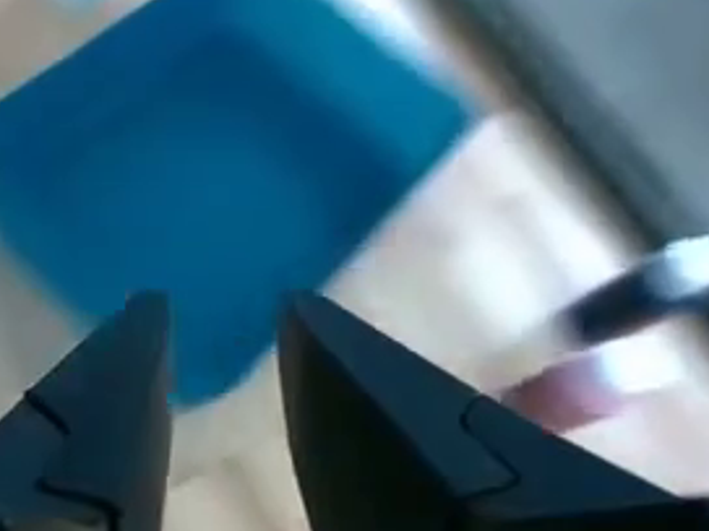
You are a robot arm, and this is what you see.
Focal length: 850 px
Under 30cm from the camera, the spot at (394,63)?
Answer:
No
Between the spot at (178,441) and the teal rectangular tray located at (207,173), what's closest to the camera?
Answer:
I'd say the spot at (178,441).
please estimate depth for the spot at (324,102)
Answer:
It's about 57cm away.
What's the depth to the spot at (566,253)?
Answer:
Looks like 60cm.
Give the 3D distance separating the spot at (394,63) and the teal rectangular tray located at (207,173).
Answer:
About 13cm.
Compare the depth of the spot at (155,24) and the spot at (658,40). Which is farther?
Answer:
Looks like the spot at (658,40).
